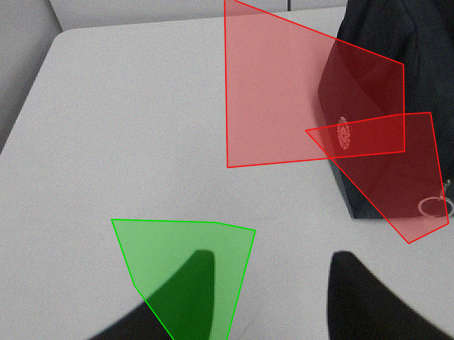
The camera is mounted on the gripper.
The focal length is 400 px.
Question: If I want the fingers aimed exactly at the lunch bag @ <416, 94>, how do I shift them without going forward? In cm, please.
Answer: I'd say 11.0 cm right and 1.5 cm up.

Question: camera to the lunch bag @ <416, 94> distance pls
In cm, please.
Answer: The depth is 30.3 cm.

